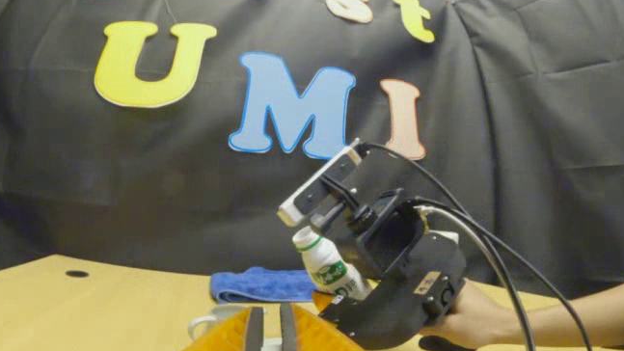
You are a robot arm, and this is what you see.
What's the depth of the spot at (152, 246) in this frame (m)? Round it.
The camera is 0.76 m from the spot at (152, 246).
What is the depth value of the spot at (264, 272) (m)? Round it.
Close to 0.76 m.
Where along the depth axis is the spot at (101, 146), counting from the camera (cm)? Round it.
I'd estimate 70 cm.
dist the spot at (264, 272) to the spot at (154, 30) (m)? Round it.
Around 0.87 m.
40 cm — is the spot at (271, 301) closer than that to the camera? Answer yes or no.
No
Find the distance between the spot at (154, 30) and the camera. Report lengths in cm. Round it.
78 cm from the camera.
